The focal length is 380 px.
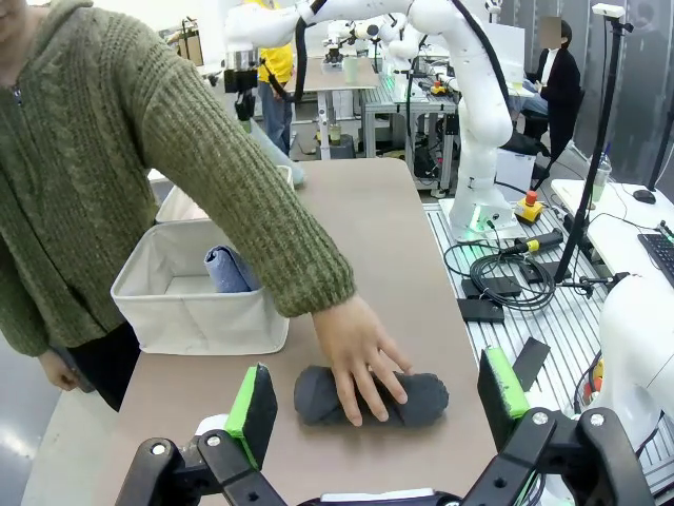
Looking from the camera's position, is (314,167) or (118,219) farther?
(314,167)

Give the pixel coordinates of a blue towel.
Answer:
(226, 269)

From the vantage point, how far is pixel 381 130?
3267 millimetres

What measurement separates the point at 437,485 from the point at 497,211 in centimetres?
86.7

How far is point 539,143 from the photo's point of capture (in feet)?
7.364

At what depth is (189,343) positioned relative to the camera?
61.2 cm

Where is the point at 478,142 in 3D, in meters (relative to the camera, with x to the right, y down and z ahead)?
(0.394, -0.310, 0.964)

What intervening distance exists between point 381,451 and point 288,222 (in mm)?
336

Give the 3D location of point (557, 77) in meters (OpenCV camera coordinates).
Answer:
(1.629, -1.306, 2.241)

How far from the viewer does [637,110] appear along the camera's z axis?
2.320m

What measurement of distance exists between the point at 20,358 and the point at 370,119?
8.066 ft

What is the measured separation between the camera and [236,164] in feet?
1.534

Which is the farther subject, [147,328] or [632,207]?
[632,207]

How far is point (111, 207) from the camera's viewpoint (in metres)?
0.587

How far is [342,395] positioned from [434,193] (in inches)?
100.90

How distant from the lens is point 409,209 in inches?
37.99

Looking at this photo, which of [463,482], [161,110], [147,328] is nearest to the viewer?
[463,482]

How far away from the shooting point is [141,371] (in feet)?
1.961
